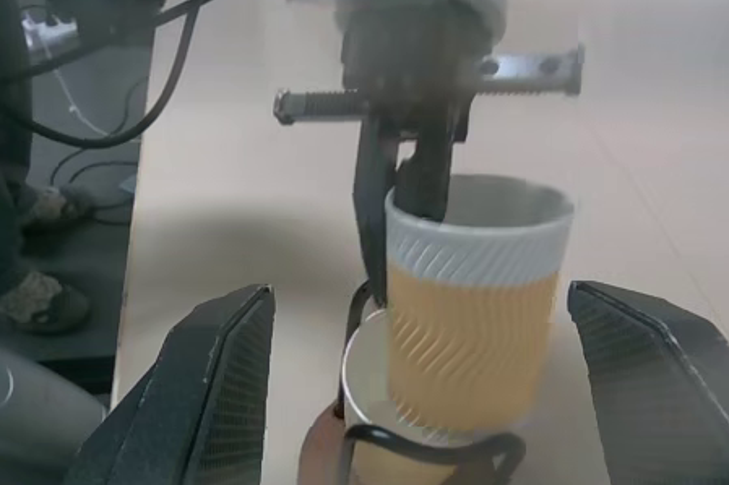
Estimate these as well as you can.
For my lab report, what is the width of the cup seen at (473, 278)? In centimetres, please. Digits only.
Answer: 5.6
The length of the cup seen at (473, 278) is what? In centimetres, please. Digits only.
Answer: 9.4
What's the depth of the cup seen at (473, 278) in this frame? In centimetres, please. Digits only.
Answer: 20.3
